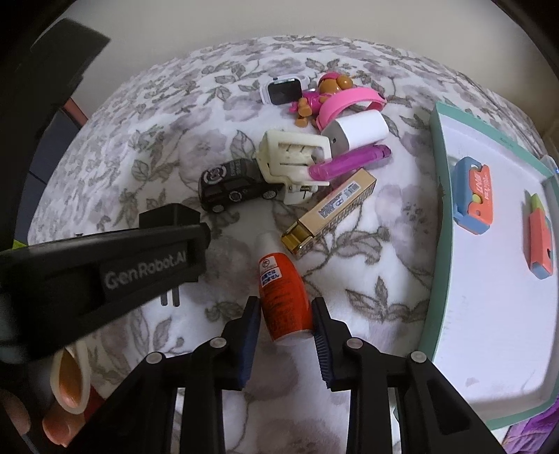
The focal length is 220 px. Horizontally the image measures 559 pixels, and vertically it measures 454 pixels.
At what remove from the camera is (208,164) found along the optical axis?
19.0 centimetres

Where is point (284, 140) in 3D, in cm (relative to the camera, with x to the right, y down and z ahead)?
(0.1, -7.1, 13.3)

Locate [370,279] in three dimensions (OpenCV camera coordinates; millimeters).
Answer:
(58, 22, 135)

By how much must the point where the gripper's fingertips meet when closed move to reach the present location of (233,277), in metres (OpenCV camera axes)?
(-0.037, -0.014, 0.021)

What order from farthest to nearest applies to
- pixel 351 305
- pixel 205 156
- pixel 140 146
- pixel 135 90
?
pixel 135 90
pixel 140 146
pixel 205 156
pixel 351 305

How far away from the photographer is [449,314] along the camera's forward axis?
0.367 ft

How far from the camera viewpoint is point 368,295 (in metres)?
0.132

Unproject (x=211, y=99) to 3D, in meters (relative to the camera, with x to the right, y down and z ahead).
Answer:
(-0.099, -0.202, 0.234)

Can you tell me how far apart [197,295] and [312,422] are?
125 mm

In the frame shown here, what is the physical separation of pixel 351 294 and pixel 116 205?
26.9 centimetres

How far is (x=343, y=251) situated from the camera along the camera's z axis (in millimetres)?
144

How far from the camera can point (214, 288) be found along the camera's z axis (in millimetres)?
150

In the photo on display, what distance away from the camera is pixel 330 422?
0.351 ft

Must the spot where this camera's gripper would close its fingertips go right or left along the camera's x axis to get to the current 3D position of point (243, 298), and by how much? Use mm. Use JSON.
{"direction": "left", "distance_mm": 29}

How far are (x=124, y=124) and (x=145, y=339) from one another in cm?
38.3

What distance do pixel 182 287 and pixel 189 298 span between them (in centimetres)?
1.2

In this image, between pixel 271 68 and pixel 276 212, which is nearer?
pixel 276 212

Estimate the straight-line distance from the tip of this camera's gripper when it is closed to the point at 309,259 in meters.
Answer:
0.036

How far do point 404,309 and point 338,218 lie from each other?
0.254 feet

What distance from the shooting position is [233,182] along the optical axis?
149 millimetres

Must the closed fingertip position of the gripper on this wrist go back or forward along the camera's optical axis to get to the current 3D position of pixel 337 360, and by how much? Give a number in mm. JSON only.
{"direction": "back", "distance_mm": 59}

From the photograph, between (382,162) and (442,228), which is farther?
(382,162)

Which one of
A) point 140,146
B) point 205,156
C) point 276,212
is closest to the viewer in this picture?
point 276,212

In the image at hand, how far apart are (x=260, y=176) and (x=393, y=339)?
147 mm

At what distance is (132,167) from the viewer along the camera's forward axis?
0.716 ft

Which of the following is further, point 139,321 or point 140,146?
point 140,146

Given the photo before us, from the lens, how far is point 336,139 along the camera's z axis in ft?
0.478
